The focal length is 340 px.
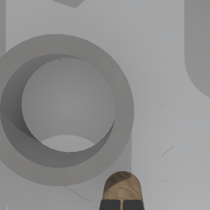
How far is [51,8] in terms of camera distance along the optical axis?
269 mm

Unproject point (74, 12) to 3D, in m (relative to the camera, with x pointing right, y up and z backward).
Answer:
(-0.024, 0.073, -0.268)

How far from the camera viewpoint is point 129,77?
0.885 feet

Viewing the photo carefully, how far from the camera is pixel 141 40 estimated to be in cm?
26.7

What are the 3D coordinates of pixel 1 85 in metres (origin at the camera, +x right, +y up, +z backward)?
(-0.067, 0.013, -0.227)

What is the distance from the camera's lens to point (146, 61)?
0.879 feet

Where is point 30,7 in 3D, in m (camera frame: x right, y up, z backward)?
(-0.058, 0.076, -0.269)

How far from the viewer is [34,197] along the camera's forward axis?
11.10 inches

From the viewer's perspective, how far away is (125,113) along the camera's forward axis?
0.22 metres

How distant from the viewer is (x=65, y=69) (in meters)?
0.27

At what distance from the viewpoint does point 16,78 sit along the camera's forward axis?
0.24m

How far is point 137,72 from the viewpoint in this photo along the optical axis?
269 millimetres
